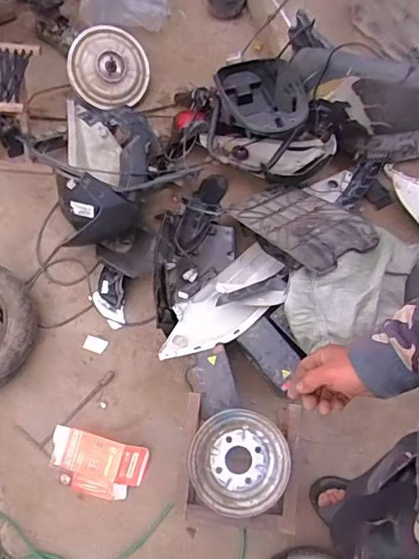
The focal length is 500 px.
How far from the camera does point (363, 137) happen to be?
5.148 ft

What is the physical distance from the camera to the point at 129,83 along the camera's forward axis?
171.9cm

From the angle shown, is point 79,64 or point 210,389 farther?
point 79,64

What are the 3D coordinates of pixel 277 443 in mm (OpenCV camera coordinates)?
(154, 369, 1116)

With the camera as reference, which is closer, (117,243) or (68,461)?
(68,461)

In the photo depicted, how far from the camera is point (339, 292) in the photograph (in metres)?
1.204

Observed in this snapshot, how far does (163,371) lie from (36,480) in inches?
17.52

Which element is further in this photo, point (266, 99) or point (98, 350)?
point (266, 99)

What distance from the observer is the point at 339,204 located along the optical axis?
1.491 metres

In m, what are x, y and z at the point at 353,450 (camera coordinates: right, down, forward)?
(0.384, 0.455, 1.311)

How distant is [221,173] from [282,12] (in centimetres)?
64.0

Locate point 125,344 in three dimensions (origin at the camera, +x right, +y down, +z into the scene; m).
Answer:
(-0.242, 0.187, 1.441)

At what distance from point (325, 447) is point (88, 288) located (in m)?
0.807

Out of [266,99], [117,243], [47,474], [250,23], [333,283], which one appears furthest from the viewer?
[250,23]

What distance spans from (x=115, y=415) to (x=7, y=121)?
42.85 inches

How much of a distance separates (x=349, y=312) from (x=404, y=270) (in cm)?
22.4

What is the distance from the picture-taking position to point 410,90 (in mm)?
1288

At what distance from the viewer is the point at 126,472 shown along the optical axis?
52.20 inches

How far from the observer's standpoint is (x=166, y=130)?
1.741m

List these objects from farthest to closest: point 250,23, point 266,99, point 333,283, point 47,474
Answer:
point 250,23 > point 266,99 > point 47,474 > point 333,283

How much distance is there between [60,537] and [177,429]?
1.320 feet

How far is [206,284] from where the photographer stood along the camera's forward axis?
4.818 feet

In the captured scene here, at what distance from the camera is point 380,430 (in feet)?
4.300
